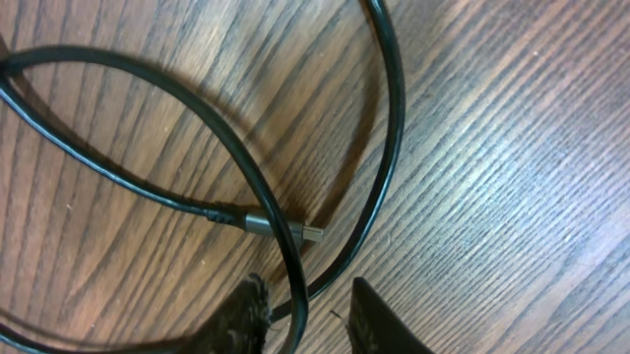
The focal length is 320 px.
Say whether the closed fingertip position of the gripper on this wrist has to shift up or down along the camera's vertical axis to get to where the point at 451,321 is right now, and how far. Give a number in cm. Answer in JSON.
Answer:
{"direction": "down", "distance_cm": 2.9}

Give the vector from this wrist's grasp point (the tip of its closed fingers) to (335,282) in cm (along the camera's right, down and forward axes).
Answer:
(1.0, 1.0, 3.9)

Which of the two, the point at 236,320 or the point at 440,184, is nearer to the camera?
the point at 236,320

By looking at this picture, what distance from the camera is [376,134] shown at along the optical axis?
0.111 meters

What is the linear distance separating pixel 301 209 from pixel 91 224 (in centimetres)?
8.6

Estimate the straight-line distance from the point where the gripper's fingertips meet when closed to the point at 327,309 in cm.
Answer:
5.0

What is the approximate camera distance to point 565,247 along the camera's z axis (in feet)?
0.407

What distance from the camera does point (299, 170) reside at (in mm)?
117

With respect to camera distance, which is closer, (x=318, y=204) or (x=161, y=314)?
(x=318, y=204)

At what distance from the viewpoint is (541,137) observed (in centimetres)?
10.9

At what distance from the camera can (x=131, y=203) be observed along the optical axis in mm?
124

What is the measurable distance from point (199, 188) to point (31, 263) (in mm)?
86

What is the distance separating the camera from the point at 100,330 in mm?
148

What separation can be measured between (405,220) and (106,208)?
11.7 cm

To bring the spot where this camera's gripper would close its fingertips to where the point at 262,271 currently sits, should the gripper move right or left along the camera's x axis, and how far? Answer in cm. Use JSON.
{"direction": "left", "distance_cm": 2.1}

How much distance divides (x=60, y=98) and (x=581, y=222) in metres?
0.196

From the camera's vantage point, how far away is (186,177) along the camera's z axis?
119mm

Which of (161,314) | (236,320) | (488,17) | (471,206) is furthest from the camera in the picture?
(161,314)

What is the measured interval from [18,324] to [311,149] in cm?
16.3

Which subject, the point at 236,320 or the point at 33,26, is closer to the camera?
the point at 236,320

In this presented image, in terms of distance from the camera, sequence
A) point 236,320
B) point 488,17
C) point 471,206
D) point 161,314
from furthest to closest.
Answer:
point 161,314, point 471,206, point 488,17, point 236,320

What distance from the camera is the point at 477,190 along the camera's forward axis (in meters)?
0.117

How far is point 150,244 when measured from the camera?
0.427ft

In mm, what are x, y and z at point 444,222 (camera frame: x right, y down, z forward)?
(51, 18, 122)

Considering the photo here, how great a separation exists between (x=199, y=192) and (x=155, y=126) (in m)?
0.028

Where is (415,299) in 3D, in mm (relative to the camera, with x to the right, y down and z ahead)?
(44, 53, 135)

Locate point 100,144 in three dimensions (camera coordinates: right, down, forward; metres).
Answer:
(-0.077, -0.012, 0.116)
